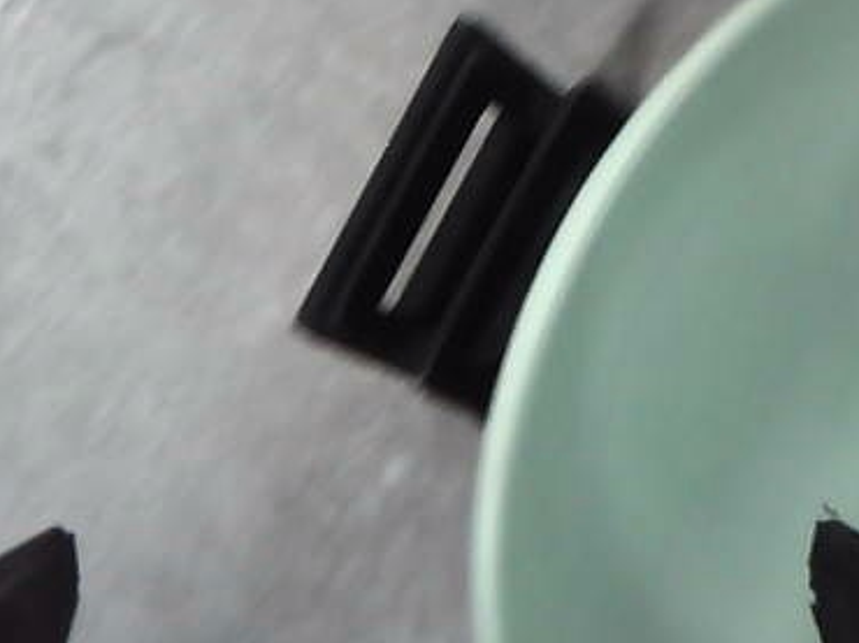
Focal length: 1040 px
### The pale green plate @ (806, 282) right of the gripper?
Yes

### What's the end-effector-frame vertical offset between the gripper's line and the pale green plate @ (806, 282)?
0.2 cm up

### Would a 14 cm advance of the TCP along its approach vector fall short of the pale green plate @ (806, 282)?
No

